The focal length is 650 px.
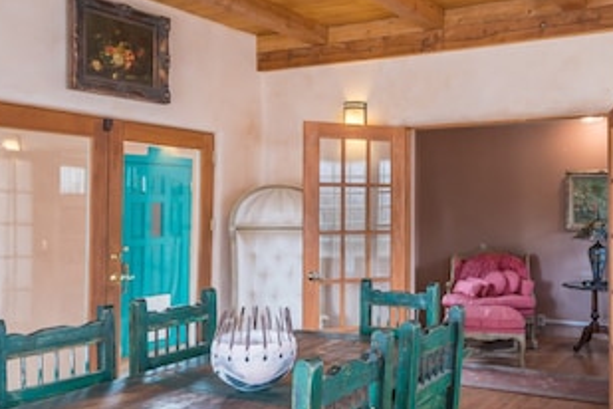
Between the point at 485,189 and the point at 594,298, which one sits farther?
the point at 485,189

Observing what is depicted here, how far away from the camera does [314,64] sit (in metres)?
5.27

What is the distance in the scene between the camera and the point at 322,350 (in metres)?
2.75

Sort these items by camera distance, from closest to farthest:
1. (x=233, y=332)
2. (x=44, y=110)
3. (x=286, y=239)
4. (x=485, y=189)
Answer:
(x=233, y=332)
(x=44, y=110)
(x=286, y=239)
(x=485, y=189)

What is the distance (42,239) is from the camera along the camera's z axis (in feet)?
13.9

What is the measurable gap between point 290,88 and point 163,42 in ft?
3.64

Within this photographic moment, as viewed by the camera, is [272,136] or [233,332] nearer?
[233,332]

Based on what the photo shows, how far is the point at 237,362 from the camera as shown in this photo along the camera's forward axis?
86.5 inches

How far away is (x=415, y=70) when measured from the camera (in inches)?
188

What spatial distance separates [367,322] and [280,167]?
2534 mm

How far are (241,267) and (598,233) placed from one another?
3825 mm

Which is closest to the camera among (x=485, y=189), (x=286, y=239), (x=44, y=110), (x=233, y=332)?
(x=233, y=332)

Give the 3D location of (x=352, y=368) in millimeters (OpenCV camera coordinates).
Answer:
(120, 411, 1648)

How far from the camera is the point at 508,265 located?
674 centimetres

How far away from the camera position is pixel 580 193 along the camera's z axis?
22.4 ft

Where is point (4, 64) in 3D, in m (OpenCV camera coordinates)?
(-1.65, -0.79, 3.97)

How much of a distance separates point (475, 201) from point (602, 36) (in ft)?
12.4

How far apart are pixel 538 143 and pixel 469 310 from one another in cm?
253

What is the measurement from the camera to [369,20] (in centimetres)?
495

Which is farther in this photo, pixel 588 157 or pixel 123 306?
pixel 588 157

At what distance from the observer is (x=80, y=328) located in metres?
2.47

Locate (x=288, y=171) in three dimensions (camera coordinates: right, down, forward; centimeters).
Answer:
(-12, -27, 546)

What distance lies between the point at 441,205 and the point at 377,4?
12.3ft
